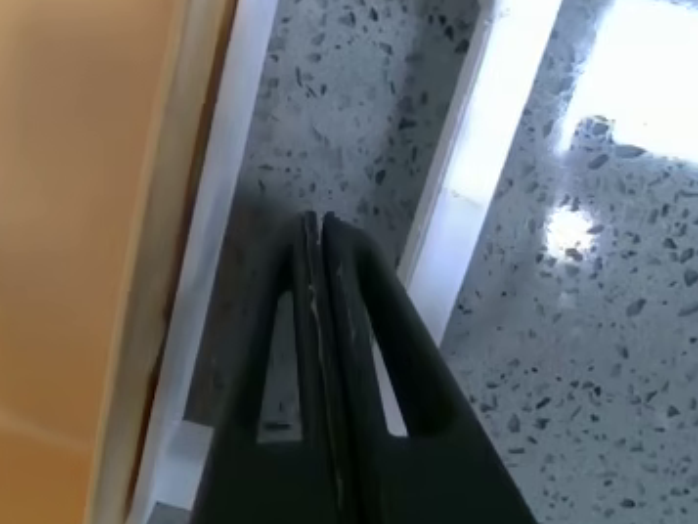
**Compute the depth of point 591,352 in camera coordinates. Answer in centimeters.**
about 17.2 cm

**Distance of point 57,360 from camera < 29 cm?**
yep

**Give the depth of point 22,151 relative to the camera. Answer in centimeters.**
about 16.1 cm

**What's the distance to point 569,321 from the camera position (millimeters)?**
about 170 mm

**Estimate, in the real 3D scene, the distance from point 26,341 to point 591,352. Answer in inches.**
about 6.1 in

